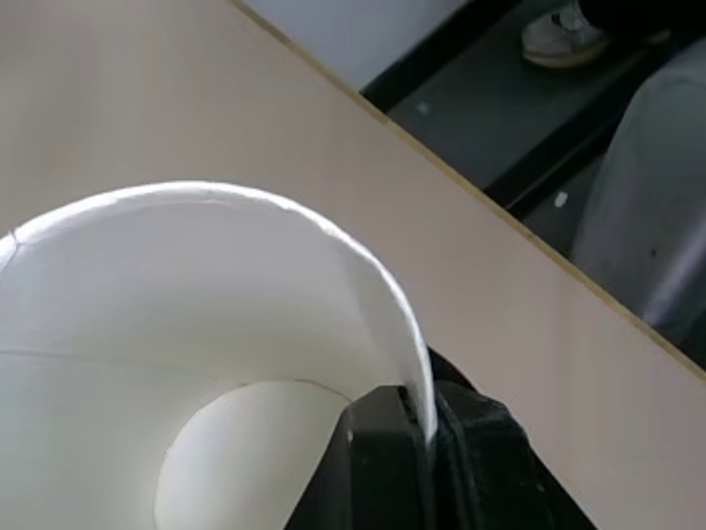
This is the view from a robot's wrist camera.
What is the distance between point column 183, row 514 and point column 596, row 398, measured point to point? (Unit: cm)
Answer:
17.3 cm.
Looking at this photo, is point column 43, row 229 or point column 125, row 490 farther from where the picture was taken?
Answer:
Point column 125, row 490.
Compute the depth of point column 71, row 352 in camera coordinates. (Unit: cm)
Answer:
10.9 cm.
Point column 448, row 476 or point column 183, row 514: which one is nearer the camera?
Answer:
Point column 448, row 476.
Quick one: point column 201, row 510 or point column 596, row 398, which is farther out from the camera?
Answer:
Point column 596, row 398.
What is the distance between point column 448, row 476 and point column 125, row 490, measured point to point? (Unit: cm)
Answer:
8.0 cm.
